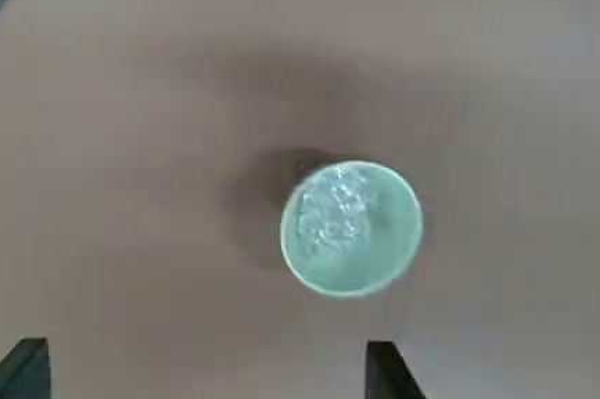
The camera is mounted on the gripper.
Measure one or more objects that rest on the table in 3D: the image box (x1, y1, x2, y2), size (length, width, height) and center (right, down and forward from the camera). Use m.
light green cup: [280, 161, 424, 298]; [0.123, 0.123, 0.033]; [0.044, 0.024, 0.493] m

